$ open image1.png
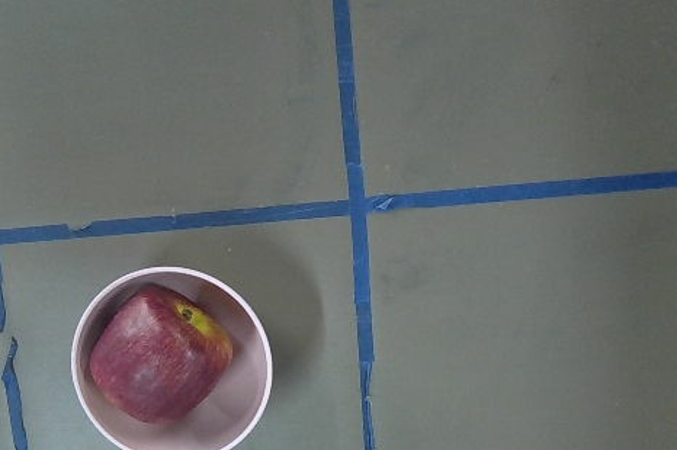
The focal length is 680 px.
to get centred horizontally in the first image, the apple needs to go right.
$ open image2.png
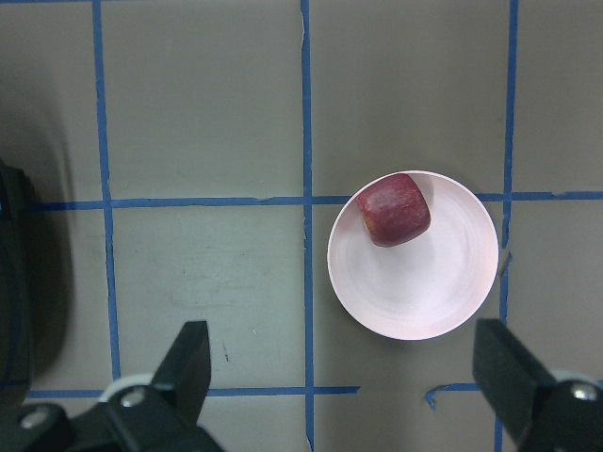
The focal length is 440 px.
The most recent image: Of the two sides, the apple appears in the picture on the right.
